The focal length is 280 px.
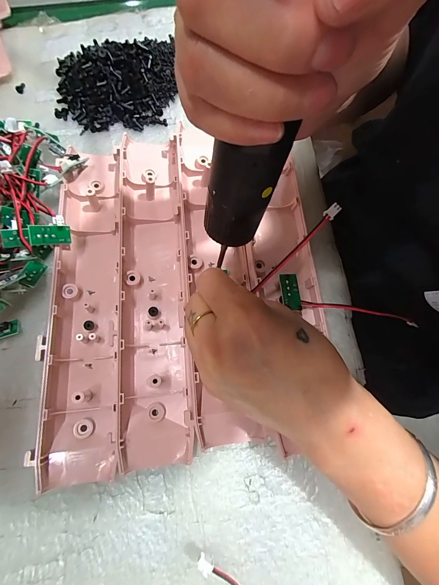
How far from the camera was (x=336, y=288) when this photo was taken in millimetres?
234

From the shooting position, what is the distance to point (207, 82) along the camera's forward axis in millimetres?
88

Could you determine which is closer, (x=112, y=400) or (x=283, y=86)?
(x=283, y=86)

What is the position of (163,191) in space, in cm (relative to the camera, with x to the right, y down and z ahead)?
(-5.3, -9.5, 26.4)

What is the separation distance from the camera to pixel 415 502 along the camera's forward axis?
0.441 ft

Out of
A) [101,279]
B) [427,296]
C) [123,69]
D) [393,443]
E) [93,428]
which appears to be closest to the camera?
[393,443]

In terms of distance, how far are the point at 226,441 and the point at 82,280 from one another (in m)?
0.172

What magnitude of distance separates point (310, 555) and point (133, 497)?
4.87 inches

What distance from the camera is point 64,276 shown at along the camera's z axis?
233mm

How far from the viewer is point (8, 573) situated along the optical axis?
0.619 feet

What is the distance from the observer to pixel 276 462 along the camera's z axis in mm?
198

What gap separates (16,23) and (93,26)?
0.108 m

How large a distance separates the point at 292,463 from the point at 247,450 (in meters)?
0.032

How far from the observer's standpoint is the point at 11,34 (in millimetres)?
337

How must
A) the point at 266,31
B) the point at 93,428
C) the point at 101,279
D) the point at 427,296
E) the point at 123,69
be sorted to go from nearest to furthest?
the point at 266,31
the point at 427,296
the point at 93,428
the point at 101,279
the point at 123,69

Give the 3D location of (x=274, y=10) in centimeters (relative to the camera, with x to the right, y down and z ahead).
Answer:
(1.4, -7.0, 6.9)

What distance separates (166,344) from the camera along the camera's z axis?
224mm

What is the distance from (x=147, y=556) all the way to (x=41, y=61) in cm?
49.5

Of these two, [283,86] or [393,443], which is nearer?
[283,86]

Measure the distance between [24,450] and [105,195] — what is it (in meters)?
0.220

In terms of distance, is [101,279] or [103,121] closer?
[101,279]

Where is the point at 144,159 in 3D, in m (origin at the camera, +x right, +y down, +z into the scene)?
(-0.071, -0.127, 0.267)

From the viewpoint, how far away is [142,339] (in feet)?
0.739
